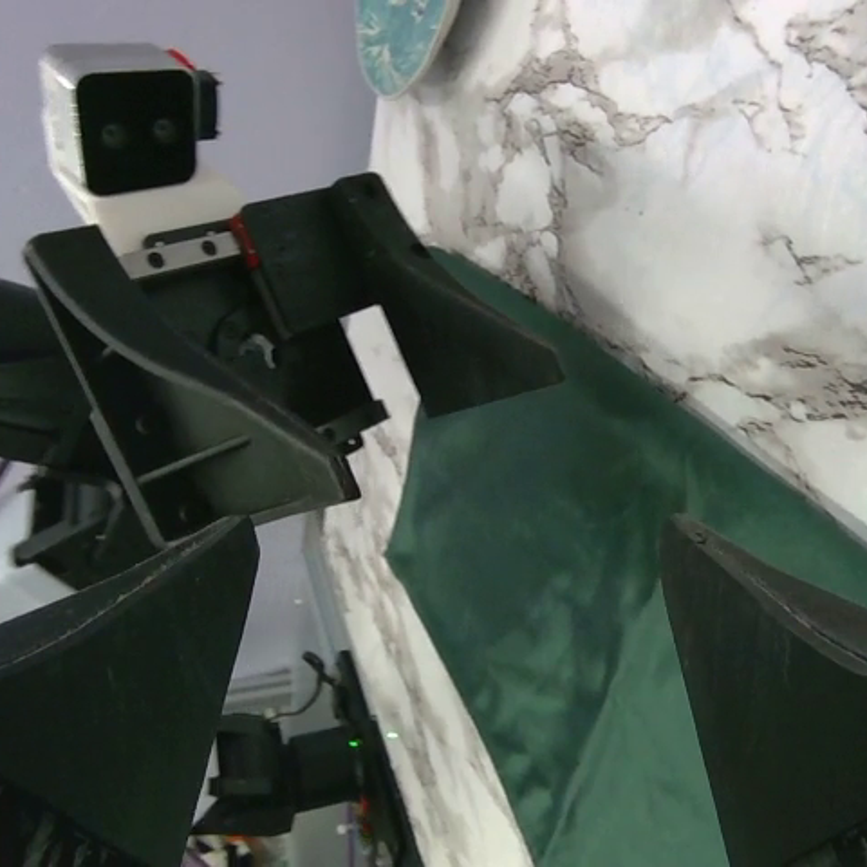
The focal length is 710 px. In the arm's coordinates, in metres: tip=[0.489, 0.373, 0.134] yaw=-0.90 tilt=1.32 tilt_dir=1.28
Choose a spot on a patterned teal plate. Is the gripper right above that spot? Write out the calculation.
Patterned teal plate: at (400, 31)
Going straight down, the gripper lands at: (829, 512)
Gap right in the image ≈ -0.287 m
Gap up in the image ≈ 0.297 m
Image right, in the arm's axes = (cos(yaw), sin(yaw)) = (cos(-0.90), sin(-0.90)) = (0.622, -0.783)
Image up, in the arm's axes = (-sin(yaw), cos(yaw)) = (0.783, 0.622)
Move = gap right · image right + gap up · image up = -0.287 · (0.622, -0.783) + 0.297 · (0.783, 0.622) = (0.054, 0.409) m
Goal = tip + move = (0.489, 0.373) + (0.054, 0.409) = (0.543, 0.782) m
Length of the move = √(0.054² + 0.409²) = 0.413 m
Lined up (within 0.02 m)? 0.413 ≥ 0.02, so no
